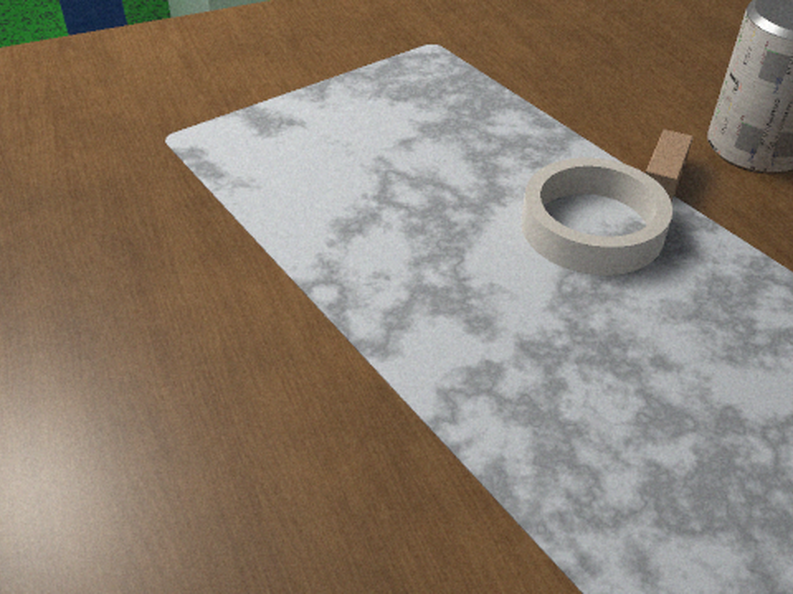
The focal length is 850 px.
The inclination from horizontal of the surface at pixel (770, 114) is 90°.
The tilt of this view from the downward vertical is 46°.
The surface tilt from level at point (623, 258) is 90°.
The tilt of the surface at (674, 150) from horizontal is 0°.
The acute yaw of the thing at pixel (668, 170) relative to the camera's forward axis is 24°.
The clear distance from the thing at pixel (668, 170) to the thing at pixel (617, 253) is 5 mm.
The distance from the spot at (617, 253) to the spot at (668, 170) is 97 mm.
